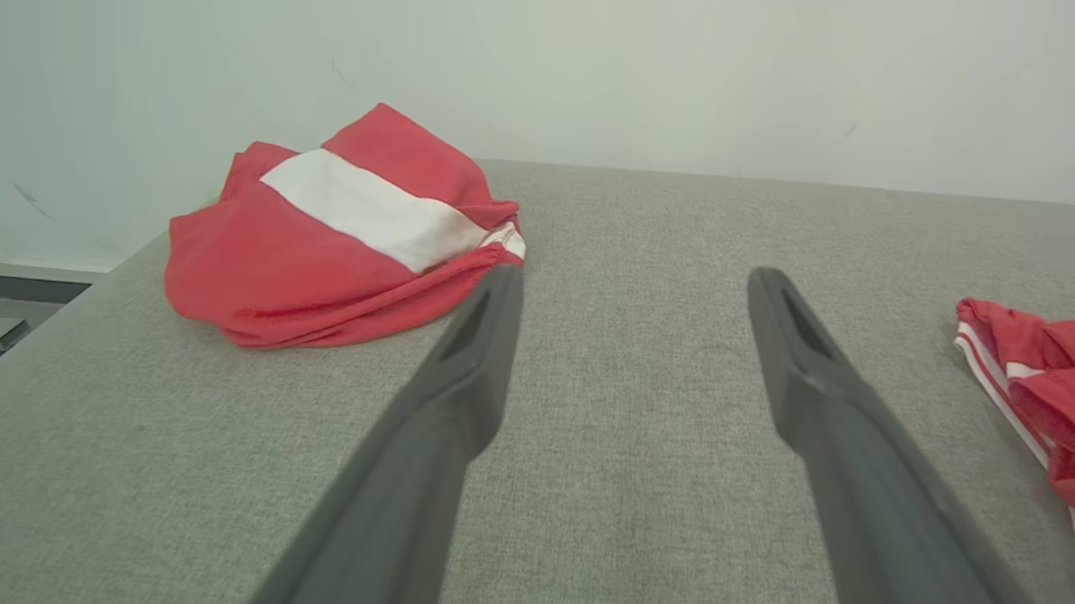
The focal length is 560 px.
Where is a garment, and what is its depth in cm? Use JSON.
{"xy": [353, 233], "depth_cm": 28.5}
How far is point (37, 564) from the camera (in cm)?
18.4
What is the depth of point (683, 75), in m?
0.627
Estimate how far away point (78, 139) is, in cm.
67.6
